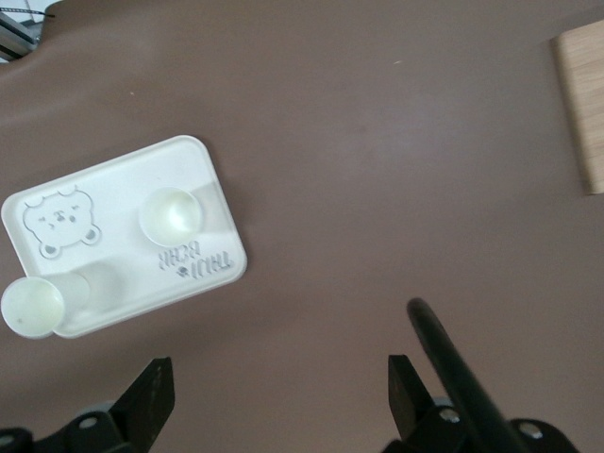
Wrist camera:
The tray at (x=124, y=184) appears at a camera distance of 52.5 centimetres.
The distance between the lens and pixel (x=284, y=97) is 52.3 centimetres.
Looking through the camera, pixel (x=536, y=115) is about 53.5 centimetres away.
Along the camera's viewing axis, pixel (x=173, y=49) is 51.3 centimetres out.
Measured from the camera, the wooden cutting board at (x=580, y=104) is 52.1 centimetres away.
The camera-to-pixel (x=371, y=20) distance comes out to 51.8 centimetres.
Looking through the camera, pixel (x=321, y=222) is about 53.9 centimetres away.
